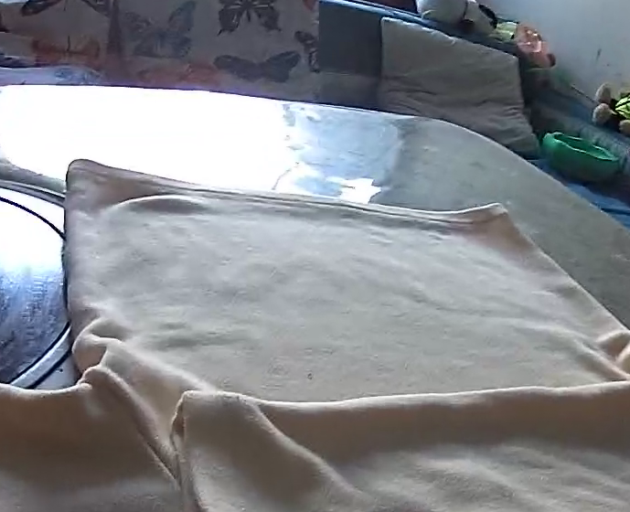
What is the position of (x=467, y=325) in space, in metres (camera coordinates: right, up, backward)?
(0.076, -0.033, -0.334)

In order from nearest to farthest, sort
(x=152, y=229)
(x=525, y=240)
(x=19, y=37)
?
(x=152, y=229)
(x=525, y=240)
(x=19, y=37)

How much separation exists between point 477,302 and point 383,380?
0.110 meters

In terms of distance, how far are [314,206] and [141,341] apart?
7.80 inches

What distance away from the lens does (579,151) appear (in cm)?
221.2

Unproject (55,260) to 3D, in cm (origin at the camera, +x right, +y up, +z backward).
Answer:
(-12.4, 0.1, -31.4)

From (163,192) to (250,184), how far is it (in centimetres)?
8.2

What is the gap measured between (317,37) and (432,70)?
0.418m

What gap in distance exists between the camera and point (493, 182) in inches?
24.52

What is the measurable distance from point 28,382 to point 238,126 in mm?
386

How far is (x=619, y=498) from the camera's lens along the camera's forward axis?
0.225 m

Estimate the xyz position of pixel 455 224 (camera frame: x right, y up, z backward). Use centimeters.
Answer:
(9.5, 2.3, -45.8)

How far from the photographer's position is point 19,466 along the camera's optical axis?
186 mm

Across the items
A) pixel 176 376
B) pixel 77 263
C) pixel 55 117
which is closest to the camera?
pixel 176 376

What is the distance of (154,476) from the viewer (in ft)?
0.614

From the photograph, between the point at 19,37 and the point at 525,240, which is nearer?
the point at 525,240

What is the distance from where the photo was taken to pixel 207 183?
44.1 centimetres

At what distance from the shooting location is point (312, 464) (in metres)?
0.198

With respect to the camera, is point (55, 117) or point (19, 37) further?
point (19, 37)

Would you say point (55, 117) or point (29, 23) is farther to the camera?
point (29, 23)

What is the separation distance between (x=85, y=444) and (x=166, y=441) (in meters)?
0.026

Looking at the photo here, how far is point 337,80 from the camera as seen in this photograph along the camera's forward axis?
2.261 metres

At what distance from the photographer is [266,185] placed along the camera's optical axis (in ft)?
1.515
